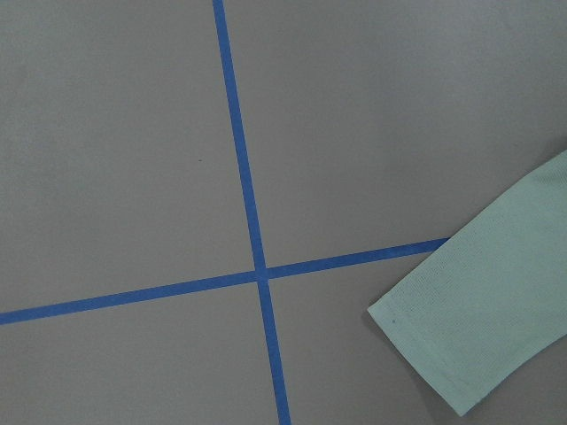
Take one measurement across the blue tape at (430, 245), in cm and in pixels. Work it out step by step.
Real size ≈ 16.2 cm
Edge pixels: (267, 273), (442, 243)
Apparent size = √((442 − 267)² + (273 − 243)²) = 178 px
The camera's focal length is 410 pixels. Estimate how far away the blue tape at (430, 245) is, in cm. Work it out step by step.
Depth = focal length × real size ÷ apparent size = 410 × 16.2 ÷ 178 = 37.3 cm
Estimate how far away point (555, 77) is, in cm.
39.9
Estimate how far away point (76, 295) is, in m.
0.37
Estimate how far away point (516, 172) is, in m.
0.39
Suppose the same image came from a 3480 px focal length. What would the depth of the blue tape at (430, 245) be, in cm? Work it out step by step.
Depth = focal length × real size ÷ apparent size = 3480 × 16.2 ÷ 178 = 316.7 cm
